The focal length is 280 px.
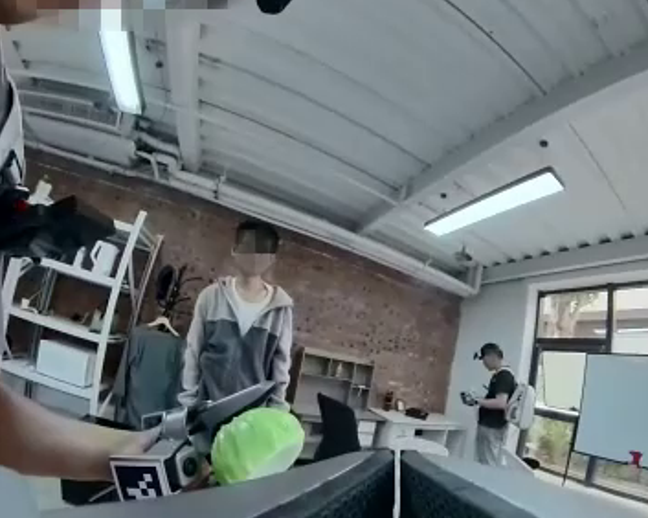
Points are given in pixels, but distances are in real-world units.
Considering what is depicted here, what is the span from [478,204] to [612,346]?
83.89 inches

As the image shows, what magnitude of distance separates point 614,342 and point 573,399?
0.783 metres

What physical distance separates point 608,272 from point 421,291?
2291mm

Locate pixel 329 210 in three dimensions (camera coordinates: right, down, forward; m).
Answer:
(0.056, -0.570, 3.341)

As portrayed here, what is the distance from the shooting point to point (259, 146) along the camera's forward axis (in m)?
2.568

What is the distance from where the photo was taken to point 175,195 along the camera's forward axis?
2.911 meters

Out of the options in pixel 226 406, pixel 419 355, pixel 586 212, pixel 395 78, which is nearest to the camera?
pixel 226 406

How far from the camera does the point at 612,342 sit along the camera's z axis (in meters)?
1.749

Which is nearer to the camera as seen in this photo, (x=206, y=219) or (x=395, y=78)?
(x=395, y=78)

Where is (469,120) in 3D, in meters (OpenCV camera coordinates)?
(0.870, -0.934, 1.594)

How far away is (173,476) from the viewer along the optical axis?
19.5 cm

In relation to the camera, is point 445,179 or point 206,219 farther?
point 206,219

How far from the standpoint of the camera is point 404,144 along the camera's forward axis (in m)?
2.012

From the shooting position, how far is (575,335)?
220.1 centimetres

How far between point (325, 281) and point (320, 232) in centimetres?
58.2

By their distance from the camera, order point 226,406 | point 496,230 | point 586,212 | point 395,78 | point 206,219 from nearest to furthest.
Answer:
point 226,406
point 395,78
point 586,212
point 496,230
point 206,219

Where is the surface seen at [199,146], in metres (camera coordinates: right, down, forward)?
(-1.217, -1.099, 2.699)

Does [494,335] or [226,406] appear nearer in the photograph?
[226,406]

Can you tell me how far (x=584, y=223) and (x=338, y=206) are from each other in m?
2.534

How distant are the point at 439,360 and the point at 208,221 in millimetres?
3338

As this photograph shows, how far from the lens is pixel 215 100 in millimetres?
2135

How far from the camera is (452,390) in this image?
10.813ft

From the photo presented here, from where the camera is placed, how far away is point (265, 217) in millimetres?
2934
